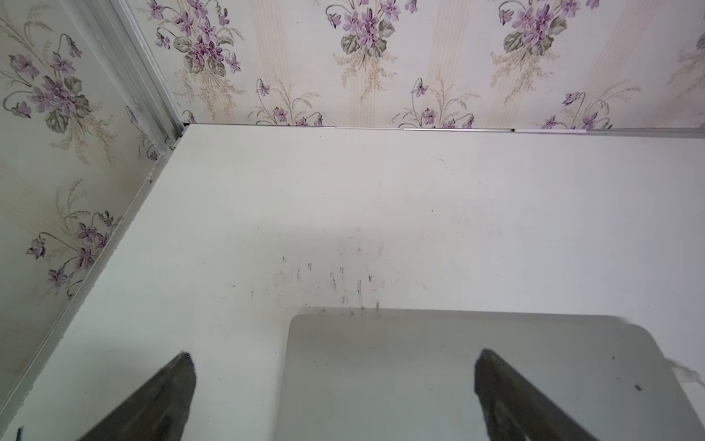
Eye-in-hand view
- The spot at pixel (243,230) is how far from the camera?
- approx. 32.4 cm
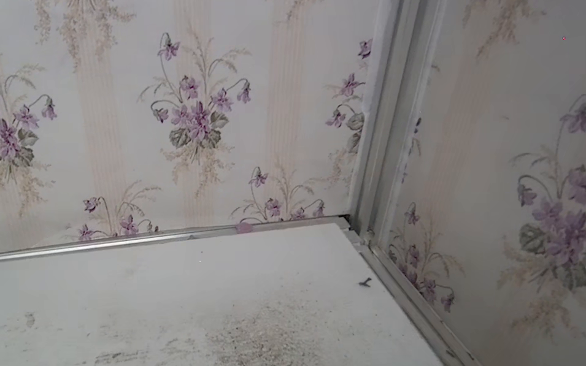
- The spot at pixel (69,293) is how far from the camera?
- approx. 37.7 cm
